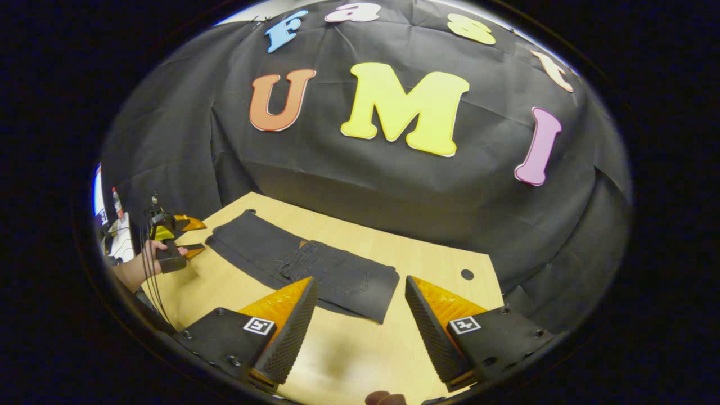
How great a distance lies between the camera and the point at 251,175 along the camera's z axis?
715mm

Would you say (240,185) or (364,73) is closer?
(364,73)

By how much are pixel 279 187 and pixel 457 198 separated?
67.6 centimetres

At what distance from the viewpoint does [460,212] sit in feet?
1.795

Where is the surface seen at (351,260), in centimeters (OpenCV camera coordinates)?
(-2.6, 16.5, 47.5)

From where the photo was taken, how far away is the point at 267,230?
568 mm

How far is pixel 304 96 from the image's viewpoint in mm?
480

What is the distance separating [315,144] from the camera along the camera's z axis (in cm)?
55.6

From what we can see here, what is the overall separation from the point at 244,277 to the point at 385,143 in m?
0.600

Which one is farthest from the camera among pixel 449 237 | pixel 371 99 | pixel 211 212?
pixel 211 212

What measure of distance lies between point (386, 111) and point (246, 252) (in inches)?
25.24

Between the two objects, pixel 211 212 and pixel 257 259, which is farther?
pixel 211 212

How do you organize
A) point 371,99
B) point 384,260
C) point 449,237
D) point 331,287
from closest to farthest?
point 331,287 < point 371,99 < point 384,260 < point 449,237

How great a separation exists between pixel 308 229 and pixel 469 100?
72.6 centimetres

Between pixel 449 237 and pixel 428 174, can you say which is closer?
pixel 428 174

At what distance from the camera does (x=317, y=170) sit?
23.25 inches

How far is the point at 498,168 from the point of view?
0.425 metres

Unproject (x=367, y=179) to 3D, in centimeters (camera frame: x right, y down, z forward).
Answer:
(2.0, -10.2, 57.3)

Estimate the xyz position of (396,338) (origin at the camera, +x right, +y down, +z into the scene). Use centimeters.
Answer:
(8.1, 34.0, 30.1)

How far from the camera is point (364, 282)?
1.357ft

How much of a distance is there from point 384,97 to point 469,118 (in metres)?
0.261

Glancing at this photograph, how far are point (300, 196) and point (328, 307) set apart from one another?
487mm

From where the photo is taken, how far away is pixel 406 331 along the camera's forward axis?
321mm
